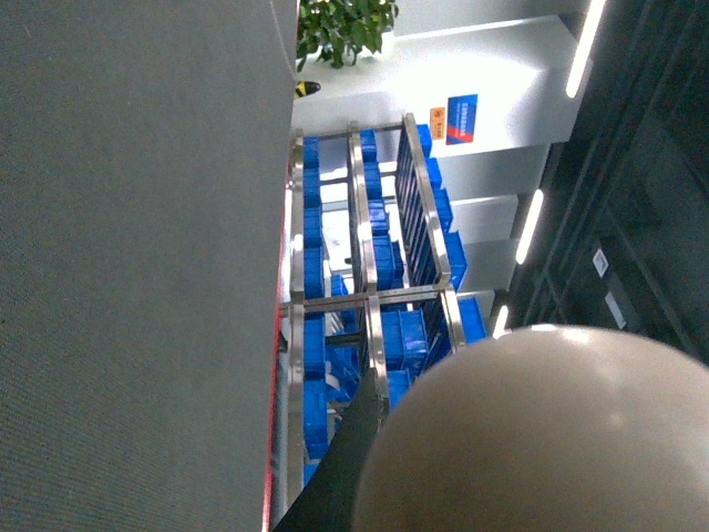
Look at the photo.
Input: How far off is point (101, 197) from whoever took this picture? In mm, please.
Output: Maybe 300 millimeters.
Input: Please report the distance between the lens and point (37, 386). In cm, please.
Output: The depth is 22.4 centimeters.
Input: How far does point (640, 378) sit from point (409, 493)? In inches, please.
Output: Around 1.7 inches.
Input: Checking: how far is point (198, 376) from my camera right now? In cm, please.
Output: Roughly 41.7 centimeters.
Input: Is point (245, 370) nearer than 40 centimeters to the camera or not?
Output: no
